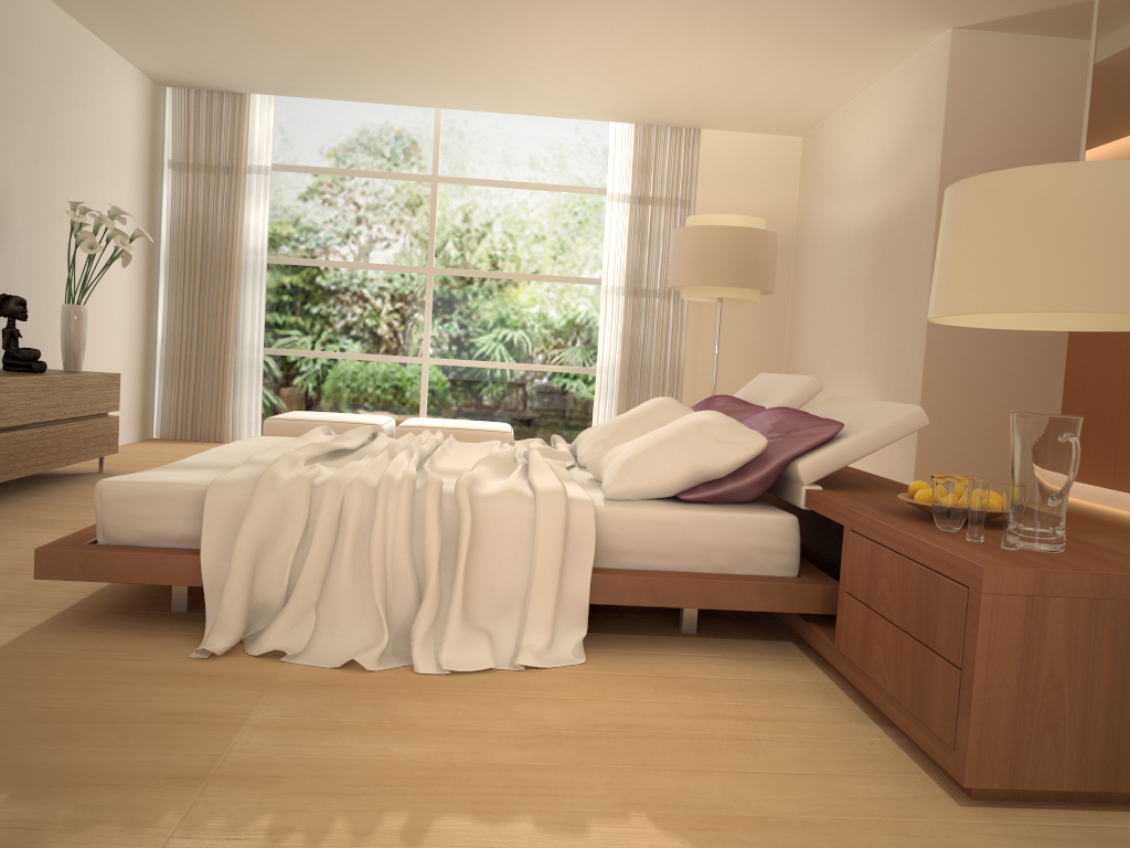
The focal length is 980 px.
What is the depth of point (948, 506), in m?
2.525
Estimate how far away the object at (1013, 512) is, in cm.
233.9
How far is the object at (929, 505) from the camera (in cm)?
281.0
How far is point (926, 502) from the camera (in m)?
2.782
